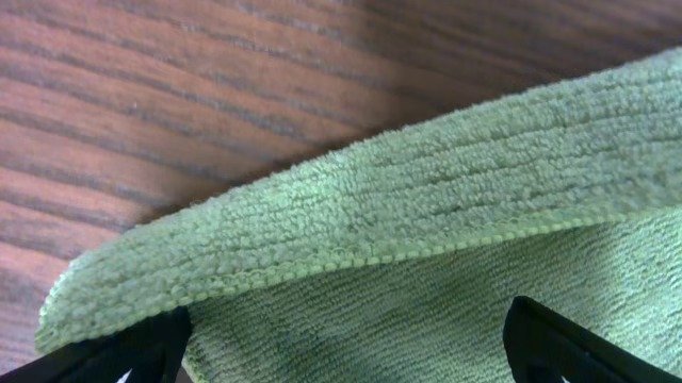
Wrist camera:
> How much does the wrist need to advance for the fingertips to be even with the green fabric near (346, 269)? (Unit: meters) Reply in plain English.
In the pointing direction, the distance still to close between the jaws and the green fabric near (346, 269) is 0.007 m.
